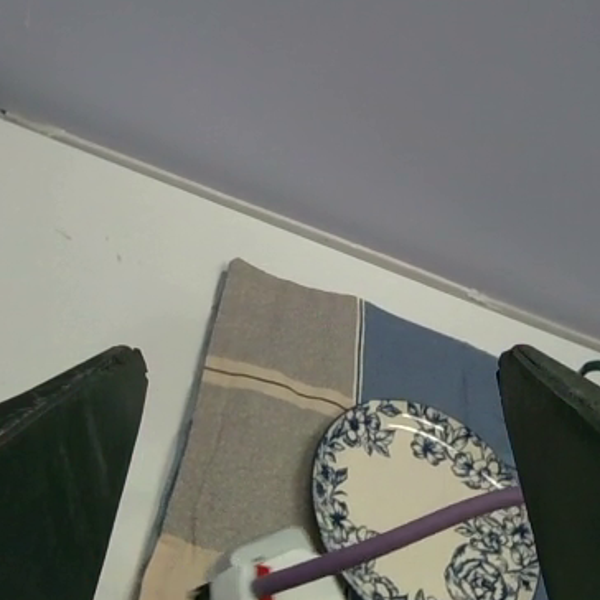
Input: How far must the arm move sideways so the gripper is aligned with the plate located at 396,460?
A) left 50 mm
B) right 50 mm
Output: B) right 50 mm
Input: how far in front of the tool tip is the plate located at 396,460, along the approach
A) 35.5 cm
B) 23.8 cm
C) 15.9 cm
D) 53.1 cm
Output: C) 15.9 cm
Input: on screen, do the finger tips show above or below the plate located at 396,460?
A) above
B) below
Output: A) above
